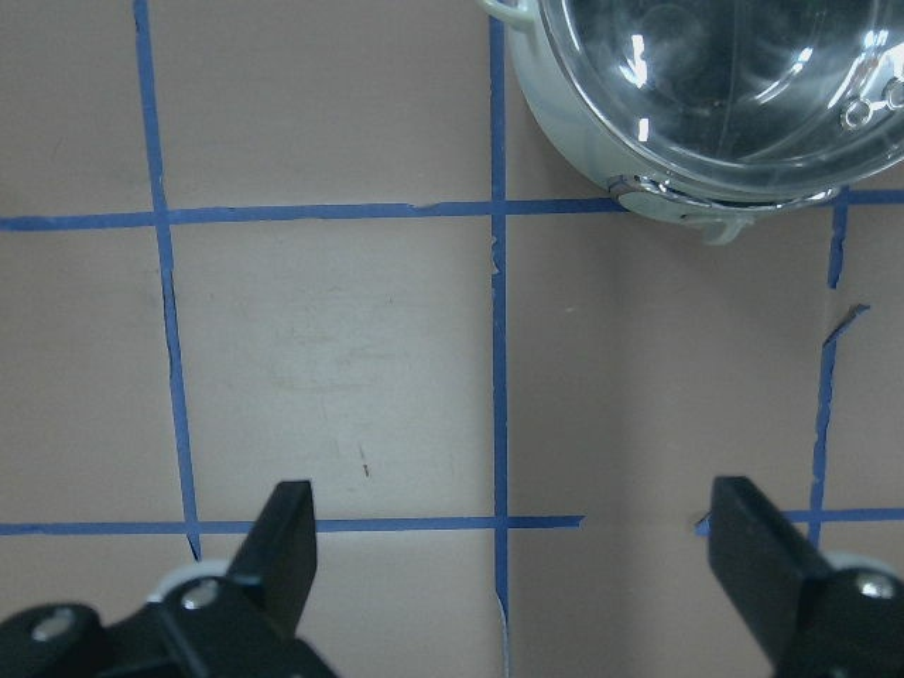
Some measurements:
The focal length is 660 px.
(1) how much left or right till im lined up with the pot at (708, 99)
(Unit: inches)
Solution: Right 5.2 inches
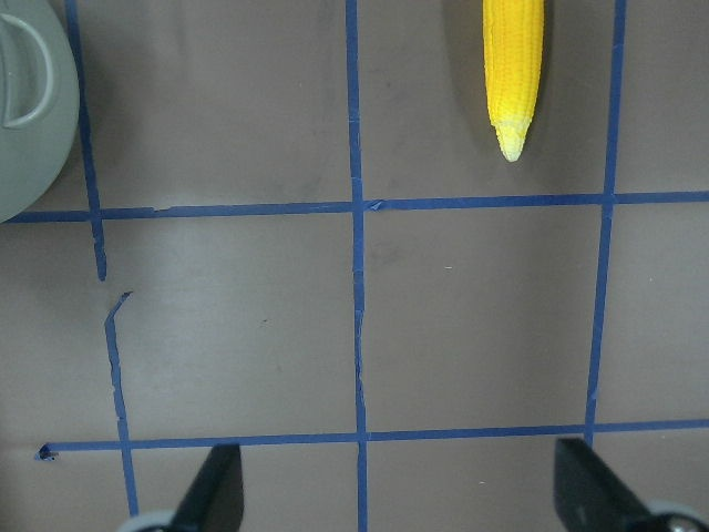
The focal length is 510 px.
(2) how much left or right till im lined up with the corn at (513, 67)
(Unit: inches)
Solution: Right 4.5 inches
